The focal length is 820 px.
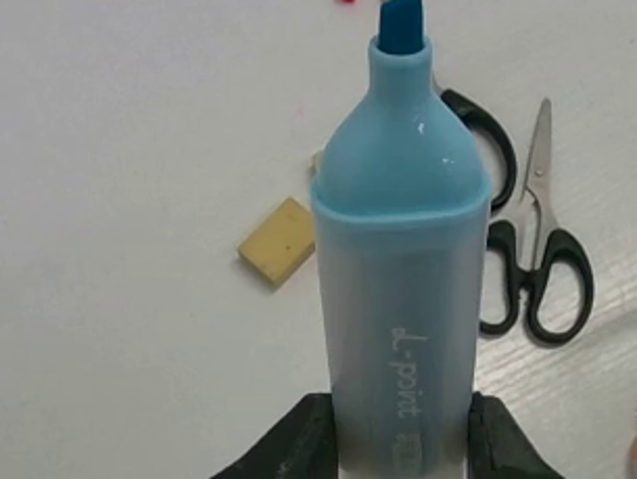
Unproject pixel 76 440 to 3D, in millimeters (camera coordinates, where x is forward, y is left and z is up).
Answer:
(328, 94, -79)

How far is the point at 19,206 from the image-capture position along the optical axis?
365 millimetres

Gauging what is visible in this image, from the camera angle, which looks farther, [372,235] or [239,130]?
[239,130]

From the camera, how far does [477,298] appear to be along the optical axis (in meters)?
0.12

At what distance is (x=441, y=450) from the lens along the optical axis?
0.13 meters

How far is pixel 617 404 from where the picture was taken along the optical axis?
322mm

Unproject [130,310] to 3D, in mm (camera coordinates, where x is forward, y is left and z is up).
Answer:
(346, 76, -30)

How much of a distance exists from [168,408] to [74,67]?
6.33 inches

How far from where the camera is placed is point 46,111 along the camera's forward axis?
38.1 cm

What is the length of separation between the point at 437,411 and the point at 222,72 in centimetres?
28.3

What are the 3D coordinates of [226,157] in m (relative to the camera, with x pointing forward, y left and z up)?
(0.369, 0.039, 0.035)

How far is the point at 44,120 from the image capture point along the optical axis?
1.244 ft

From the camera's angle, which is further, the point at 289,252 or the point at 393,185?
the point at 289,252

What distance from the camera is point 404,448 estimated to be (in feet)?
0.43

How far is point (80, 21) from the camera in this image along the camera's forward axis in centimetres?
39.7

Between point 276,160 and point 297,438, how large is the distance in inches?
10.13

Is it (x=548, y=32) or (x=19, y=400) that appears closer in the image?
(x=19, y=400)

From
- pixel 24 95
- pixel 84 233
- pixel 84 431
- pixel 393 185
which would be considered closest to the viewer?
pixel 393 185

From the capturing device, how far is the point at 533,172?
1.177 feet

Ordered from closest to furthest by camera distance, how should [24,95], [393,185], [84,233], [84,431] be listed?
1. [393,185]
2. [84,431]
3. [84,233]
4. [24,95]

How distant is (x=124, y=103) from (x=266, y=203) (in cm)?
7.9

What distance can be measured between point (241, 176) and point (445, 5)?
0.13 meters

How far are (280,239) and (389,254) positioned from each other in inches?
9.39
